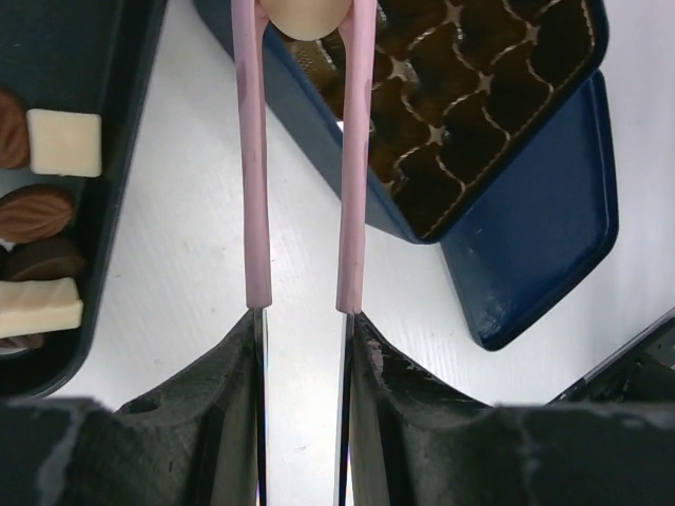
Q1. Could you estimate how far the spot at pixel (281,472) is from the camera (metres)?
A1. 0.334

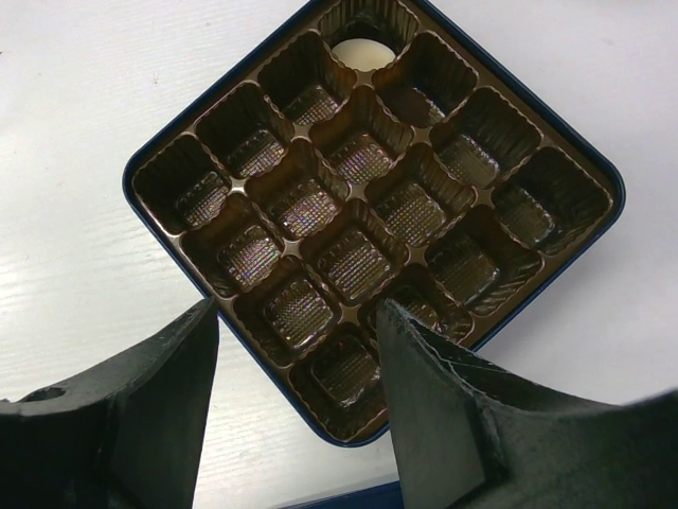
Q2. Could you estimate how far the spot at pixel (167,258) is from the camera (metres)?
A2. 0.277

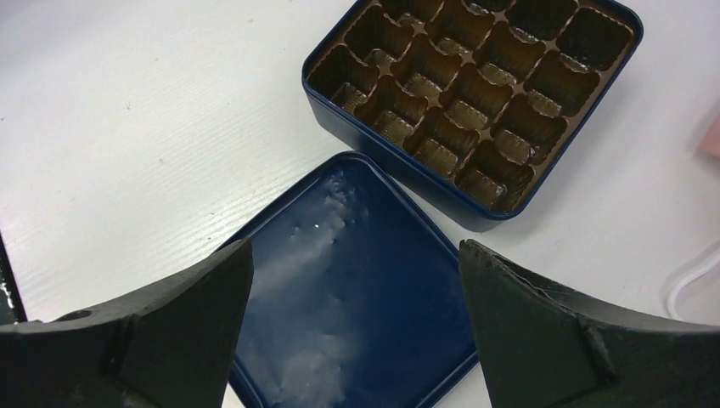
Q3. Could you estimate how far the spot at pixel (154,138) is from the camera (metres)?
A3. 0.324

